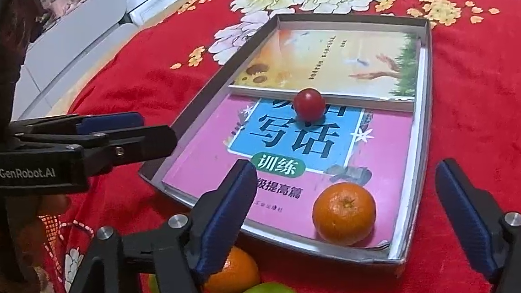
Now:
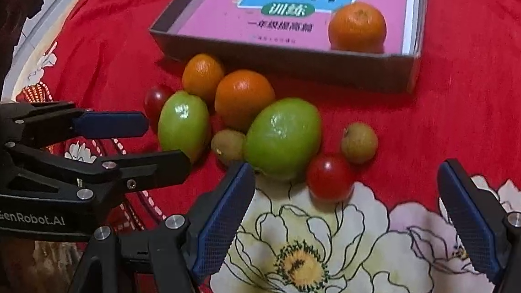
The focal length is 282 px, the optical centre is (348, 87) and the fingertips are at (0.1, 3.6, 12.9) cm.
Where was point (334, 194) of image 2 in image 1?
out of view
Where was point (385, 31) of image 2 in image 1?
[374, 216]
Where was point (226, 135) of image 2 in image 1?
out of view
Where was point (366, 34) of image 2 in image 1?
[349, 228]
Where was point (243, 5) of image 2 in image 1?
[233, 150]
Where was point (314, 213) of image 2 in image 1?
out of view
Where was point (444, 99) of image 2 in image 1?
[435, 288]
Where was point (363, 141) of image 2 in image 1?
out of view
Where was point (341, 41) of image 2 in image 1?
[324, 232]
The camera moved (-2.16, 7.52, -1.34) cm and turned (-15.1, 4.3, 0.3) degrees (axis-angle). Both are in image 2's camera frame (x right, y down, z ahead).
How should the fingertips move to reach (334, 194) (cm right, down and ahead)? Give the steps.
In image 1: out of view, so can't triangulate
Depth ≈ 14.5 cm
Right of the camera ≈ -0.7 cm
Down from the camera ≈ 5.8 cm
From the fingertips = (right, down, depth) - fingertips = (-0.7, 5.8, 14.5) - (0.1, 3.6, 12.9) = (-0.8, 2.2, 1.6) cm
Between the fingers? no
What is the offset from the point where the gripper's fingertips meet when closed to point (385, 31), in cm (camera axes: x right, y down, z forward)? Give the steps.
In image 1: (374, 216)
Lens distortion: too large to triangulate
Depth ≈ 19.0 cm
Right of the camera = (x - centre x) * depth / focal length = (385 - 348) * 19.0 / 282 = 2.5 cm
Down from the camera = (y - centre y) * depth / focal length = (31 - 87) * 19.0 / 282 = -3.8 cm
From the fingertips = (right, down, depth) - fingertips = (2.5, -3.8, 19.0) - (0.1, 3.6, 12.9) = (2.4, -7.4, 6.1) cm
Between the fingers? no
